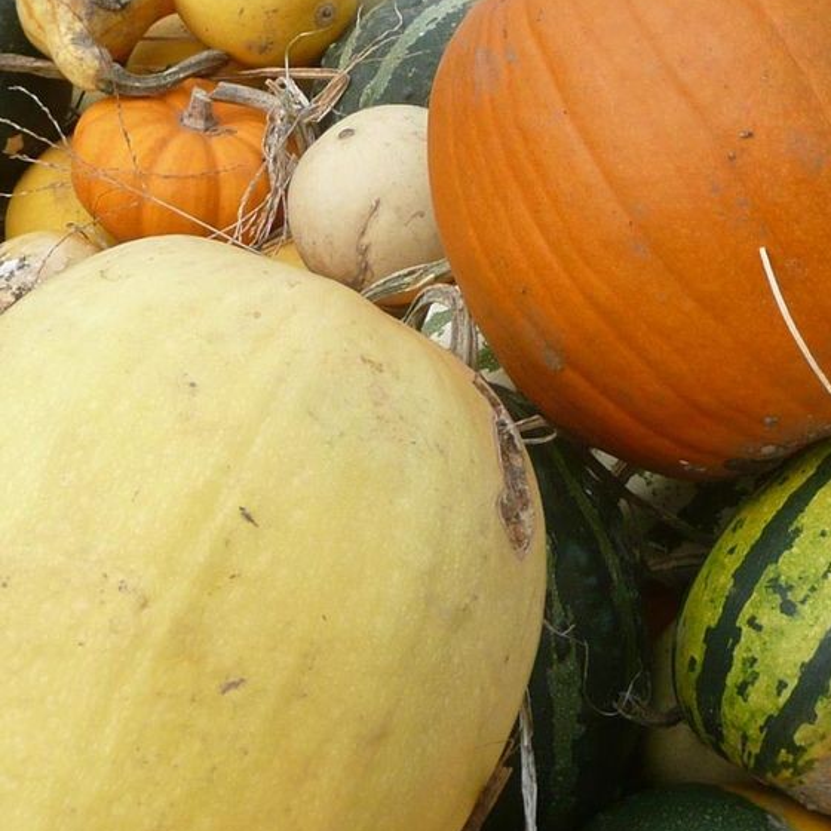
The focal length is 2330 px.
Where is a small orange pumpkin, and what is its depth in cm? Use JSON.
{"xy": [172, 165], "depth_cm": 100.0}
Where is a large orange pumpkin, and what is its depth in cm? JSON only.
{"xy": [751, 147], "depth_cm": 72.5}
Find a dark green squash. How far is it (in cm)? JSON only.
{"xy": [573, 665], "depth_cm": 76.1}
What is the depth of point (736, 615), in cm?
72.2
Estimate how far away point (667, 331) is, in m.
0.739
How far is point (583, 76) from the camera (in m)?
0.749
